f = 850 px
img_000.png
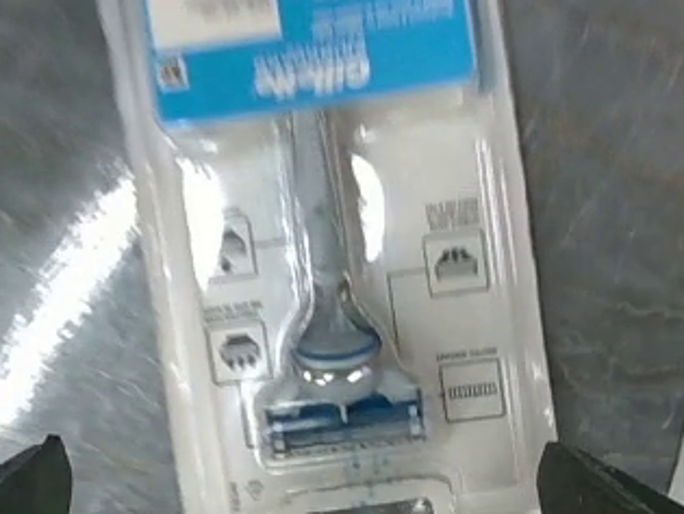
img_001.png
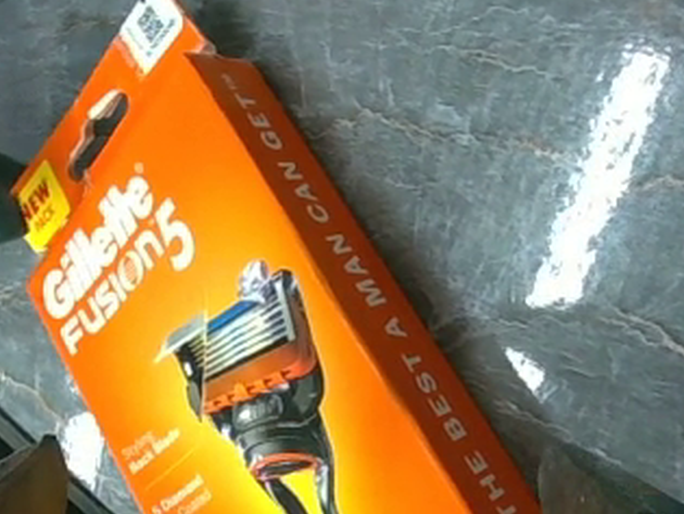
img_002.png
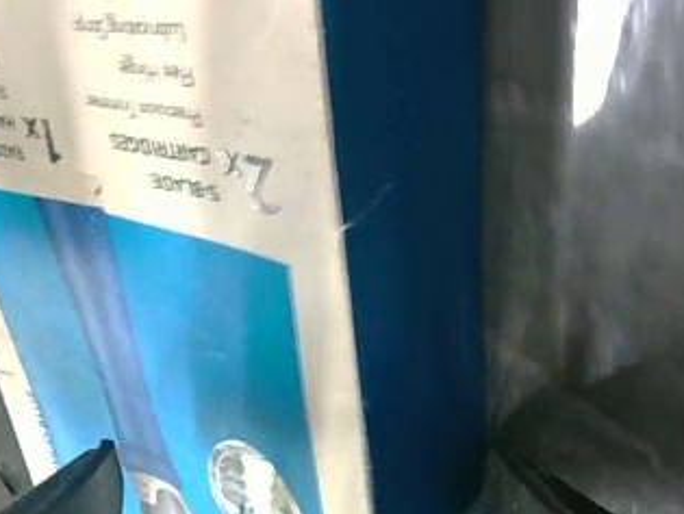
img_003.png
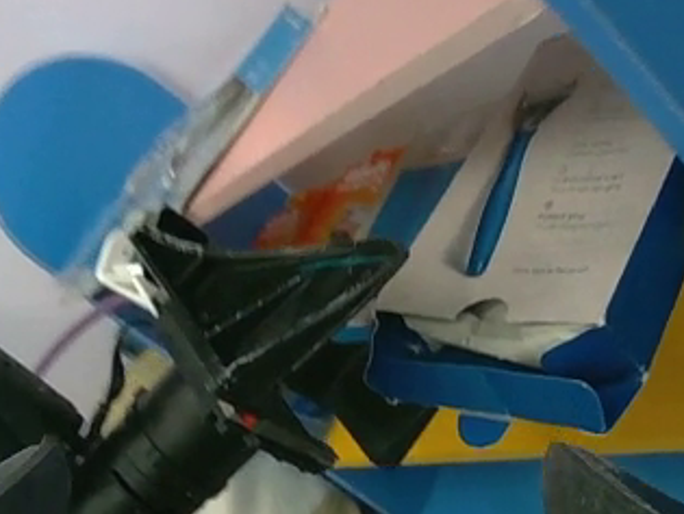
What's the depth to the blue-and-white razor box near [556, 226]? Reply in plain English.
From the viewpoint of this photo, the blue-and-white razor box near [556, 226] is 36.7 cm away.
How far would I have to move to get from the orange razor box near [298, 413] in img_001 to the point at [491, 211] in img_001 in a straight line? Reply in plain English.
The segment joining the orange razor box near [298, 413] in img_001 and the point at [491, 211] in img_001 has a length of 6.4 cm.
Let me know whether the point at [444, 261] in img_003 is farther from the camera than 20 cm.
yep
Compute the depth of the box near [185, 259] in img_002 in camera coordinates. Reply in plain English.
From the lens, the box near [185, 259] in img_002 is about 12.8 cm away.
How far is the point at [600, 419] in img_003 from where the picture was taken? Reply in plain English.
From the look of it, the point at [600, 419] in img_003 is 31.5 cm from the camera.
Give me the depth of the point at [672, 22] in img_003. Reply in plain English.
The depth at the point at [672, 22] in img_003 is 30.3 cm.
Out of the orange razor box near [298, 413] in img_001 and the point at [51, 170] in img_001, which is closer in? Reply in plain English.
Looking at the orange razor box near [298, 413] in img_001 and the point at [51, 170] in img_001, what sits nearer the lens is the orange razor box near [298, 413] in img_001.
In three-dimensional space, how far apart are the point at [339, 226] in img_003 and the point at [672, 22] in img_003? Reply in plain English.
Measured point to point, the point at [339, 226] in img_003 and the point at [672, 22] in img_003 are 33.6 cm apart.
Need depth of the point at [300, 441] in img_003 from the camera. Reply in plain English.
The point at [300, 441] in img_003 sits 34.5 cm from the camera.
